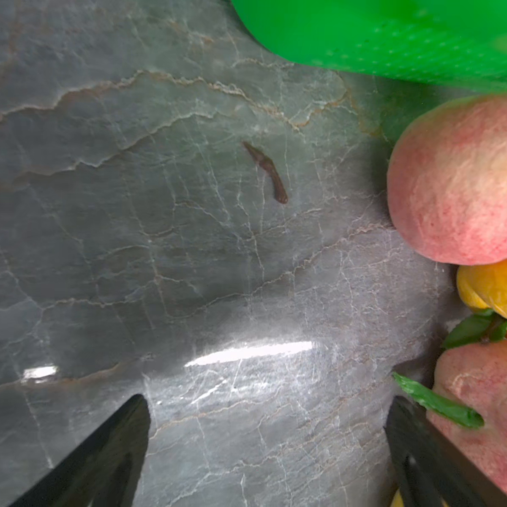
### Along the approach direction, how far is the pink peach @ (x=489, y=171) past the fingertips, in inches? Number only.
1.7

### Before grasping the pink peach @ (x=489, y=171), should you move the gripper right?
yep

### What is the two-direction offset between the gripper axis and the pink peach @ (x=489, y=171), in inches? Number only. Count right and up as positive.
3.3, 2.6

